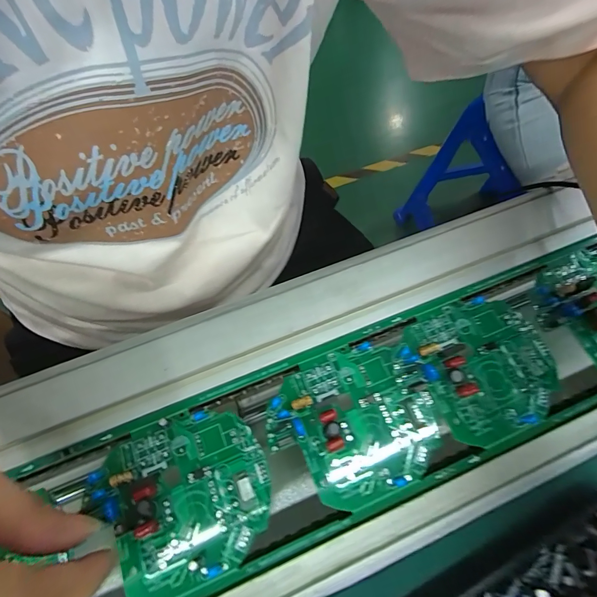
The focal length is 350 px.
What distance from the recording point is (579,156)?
19.3cm

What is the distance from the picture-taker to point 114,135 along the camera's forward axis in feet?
0.55

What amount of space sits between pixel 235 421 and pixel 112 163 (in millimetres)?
155

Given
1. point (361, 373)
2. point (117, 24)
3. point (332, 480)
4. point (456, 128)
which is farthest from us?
point (456, 128)

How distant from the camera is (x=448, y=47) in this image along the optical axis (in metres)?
0.22

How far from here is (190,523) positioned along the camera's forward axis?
0.605 feet

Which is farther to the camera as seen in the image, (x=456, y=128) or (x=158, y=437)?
(x=456, y=128)

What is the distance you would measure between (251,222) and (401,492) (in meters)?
0.20

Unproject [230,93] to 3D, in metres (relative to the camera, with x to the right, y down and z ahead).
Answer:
(-0.037, -0.113, 0.193)

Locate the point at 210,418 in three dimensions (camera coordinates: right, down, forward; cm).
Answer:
(-5.2, 7.0, 20.5)

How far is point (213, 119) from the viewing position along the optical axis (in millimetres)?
195

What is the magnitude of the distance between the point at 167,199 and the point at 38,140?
0.211 ft

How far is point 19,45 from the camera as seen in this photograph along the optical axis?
0.14 metres

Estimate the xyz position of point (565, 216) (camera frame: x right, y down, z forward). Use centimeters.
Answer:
(18.7, -5.8, 24.4)

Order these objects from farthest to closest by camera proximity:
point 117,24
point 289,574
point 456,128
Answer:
1. point 456,128
2. point 289,574
3. point 117,24

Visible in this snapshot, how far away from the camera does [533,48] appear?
0.20 meters

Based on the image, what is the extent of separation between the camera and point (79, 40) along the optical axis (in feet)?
0.46

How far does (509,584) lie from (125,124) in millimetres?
263

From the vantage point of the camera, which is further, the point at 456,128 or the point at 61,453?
the point at 456,128

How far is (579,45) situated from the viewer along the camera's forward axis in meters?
0.18

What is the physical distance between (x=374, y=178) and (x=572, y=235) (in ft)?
3.88

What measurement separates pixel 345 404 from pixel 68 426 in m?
0.16

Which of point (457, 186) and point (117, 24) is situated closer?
point (117, 24)
